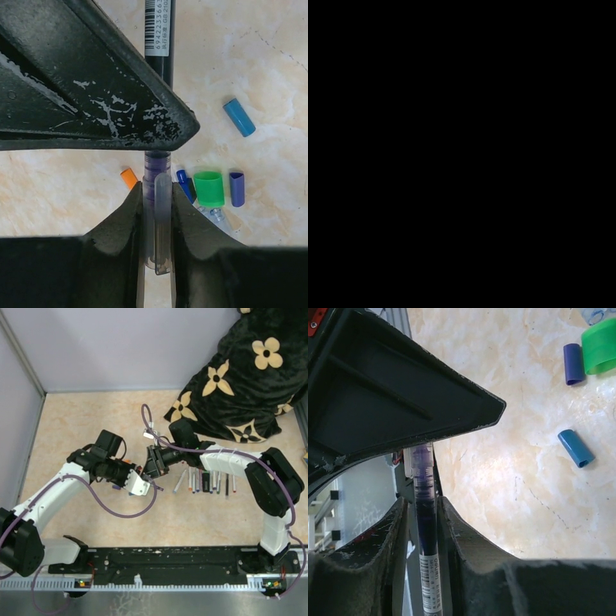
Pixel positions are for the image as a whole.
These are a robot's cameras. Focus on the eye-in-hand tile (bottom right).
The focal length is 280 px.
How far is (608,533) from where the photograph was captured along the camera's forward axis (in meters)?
0.207

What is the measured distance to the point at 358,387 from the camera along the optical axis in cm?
11.4

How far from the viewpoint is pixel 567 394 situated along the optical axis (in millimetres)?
238

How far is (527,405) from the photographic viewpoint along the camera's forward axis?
0.887ft

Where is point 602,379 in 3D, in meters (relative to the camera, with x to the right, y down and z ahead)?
(0.103, -0.061, 0.216)

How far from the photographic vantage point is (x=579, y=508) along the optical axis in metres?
0.225

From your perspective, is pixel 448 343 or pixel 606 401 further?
pixel 448 343

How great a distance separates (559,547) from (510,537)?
5.2 cm

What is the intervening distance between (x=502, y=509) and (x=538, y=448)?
73 millimetres

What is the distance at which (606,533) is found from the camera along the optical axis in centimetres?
20.8

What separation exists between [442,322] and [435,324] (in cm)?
2.0

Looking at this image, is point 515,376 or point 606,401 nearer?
point 606,401

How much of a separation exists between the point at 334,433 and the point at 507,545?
217 mm

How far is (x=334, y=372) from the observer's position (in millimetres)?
109

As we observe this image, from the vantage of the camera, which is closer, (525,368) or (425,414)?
(425,414)

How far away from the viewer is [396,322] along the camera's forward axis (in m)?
0.528

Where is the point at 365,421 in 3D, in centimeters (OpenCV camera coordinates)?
(-4.2, -1.7, 11.6)
